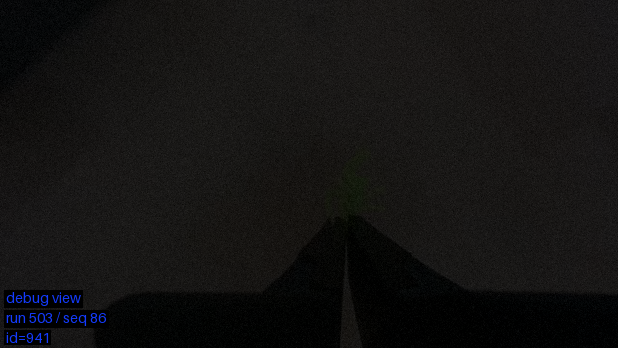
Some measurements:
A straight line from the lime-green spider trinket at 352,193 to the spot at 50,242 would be 13.3cm long.
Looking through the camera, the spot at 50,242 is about 13.5cm away.
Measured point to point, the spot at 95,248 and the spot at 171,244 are 3.3cm apart.
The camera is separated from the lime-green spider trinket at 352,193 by 13.9cm.
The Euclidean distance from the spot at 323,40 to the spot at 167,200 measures 9.7cm.
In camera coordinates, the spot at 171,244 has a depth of 13.8cm.
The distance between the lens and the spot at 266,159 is 13.7cm.
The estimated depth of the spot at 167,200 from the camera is 13.6cm.
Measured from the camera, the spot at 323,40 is 13.5cm away.
